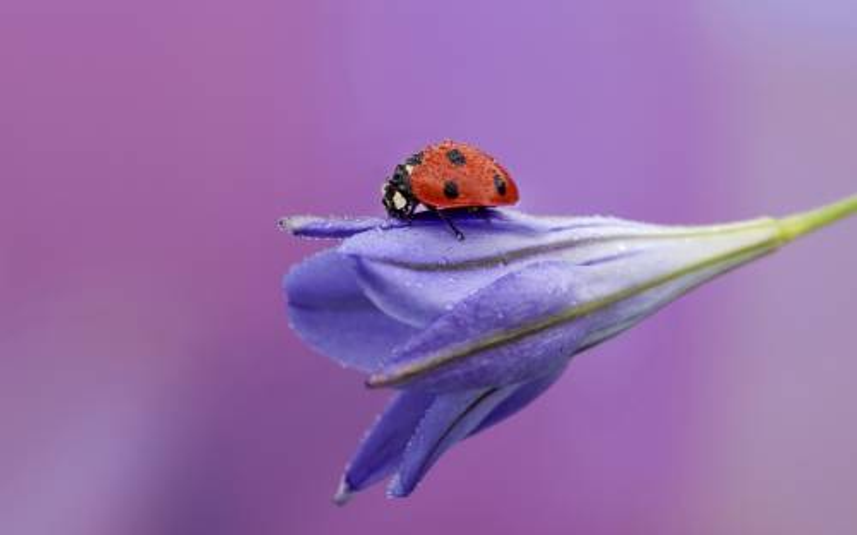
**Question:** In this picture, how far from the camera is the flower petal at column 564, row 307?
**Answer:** Approx. 112 millimeters.

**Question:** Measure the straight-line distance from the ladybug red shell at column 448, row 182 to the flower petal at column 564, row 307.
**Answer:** Approx. 11 millimeters.

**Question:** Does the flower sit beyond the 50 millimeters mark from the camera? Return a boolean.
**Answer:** True

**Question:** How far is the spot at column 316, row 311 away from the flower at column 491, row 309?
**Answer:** Approx. 14 millimeters.

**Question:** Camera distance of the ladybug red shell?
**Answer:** Approx. 117 millimeters.

